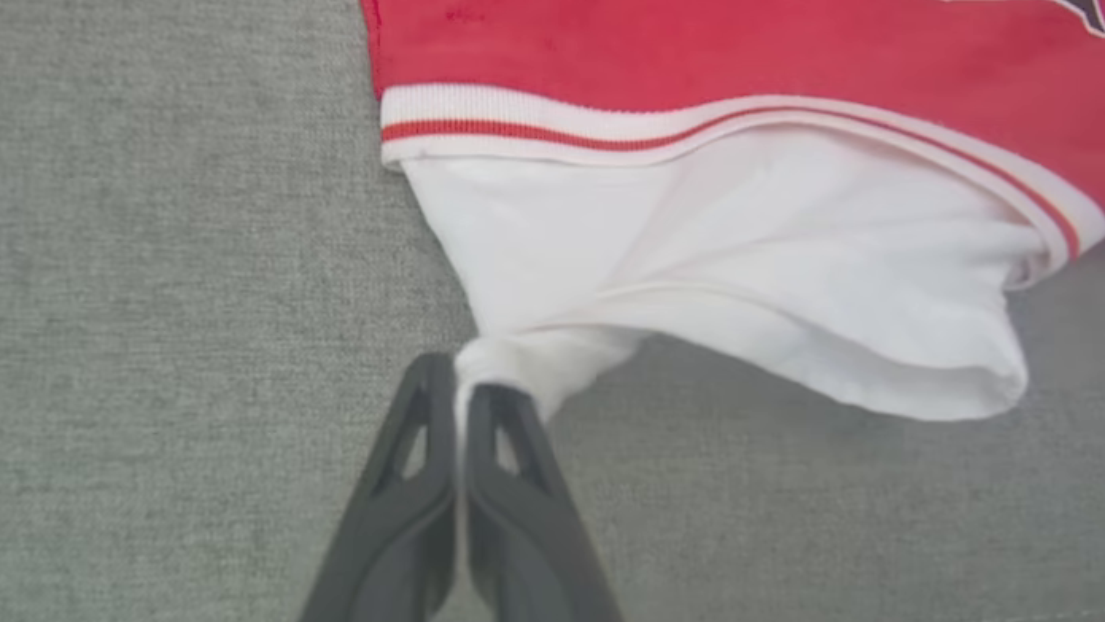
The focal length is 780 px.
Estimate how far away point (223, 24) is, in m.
0.183
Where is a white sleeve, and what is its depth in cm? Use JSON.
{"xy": [749, 264], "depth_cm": 15.0}
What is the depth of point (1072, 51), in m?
0.215
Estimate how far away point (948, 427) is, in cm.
17.9
